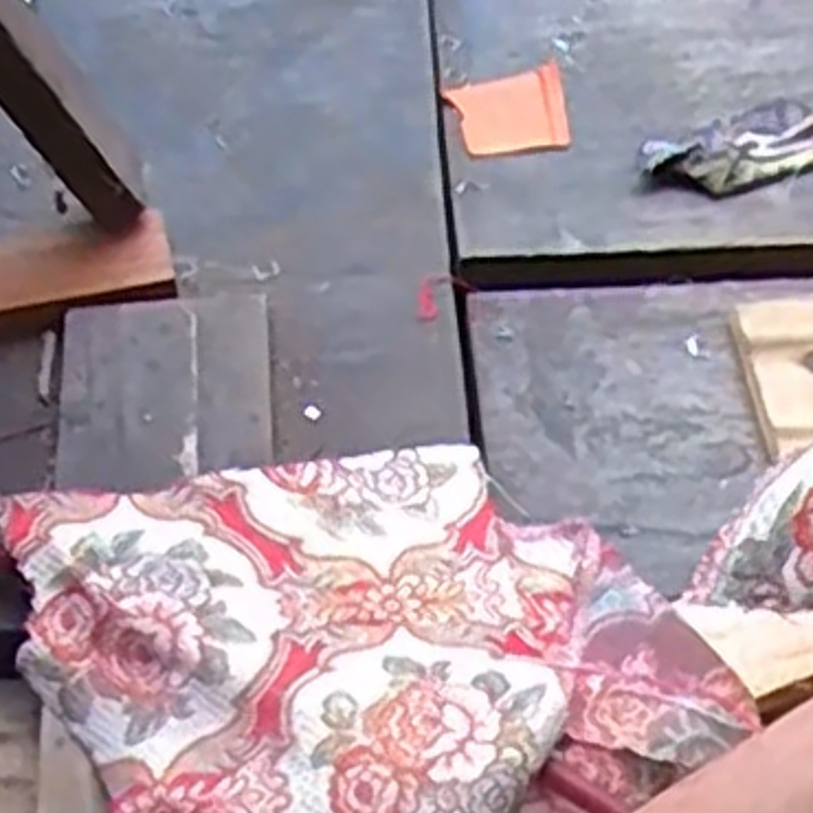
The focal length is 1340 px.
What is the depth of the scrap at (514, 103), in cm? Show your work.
Edge pixels: (459, 131), (566, 103)
Real span ≈ 6.7 cm
Span in the image = √((566 − 459)² + (131 − 103)²) = 111 px
Distance = focal length × real span ÷ span in the image = 1340 × 6.7 ÷ 111 = 80.9 cm
